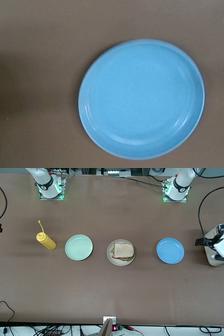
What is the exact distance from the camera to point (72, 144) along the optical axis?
483 millimetres

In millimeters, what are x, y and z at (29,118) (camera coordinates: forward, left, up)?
(462, 132, -56)

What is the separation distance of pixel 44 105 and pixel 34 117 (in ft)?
0.088

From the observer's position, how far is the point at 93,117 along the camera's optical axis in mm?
458

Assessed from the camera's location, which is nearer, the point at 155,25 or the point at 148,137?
the point at 155,25

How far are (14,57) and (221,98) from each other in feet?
1.120

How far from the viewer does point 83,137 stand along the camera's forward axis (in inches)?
18.92

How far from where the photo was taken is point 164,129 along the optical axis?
1.577ft

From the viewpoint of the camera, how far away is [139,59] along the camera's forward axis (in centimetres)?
43.9

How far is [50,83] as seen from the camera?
44.6 cm

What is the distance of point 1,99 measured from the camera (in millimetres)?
447

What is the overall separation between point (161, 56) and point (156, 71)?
0.026 meters

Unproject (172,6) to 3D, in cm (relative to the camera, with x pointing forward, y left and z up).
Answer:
(42.8, -9.1, 11.5)

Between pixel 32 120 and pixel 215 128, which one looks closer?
pixel 32 120

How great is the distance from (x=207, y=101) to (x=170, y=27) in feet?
0.469

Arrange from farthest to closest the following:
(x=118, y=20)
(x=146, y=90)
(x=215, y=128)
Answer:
(x=215, y=128)
(x=146, y=90)
(x=118, y=20)

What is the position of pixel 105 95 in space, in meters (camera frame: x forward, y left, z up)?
(0.453, 0.009, -0.017)

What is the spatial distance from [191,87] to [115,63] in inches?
5.06

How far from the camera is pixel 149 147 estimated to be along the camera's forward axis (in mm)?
483

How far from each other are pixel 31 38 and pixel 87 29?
84 millimetres

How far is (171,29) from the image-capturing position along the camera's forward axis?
43.8 centimetres

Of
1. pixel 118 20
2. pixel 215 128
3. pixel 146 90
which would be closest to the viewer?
pixel 118 20

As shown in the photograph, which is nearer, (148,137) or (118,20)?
(118,20)
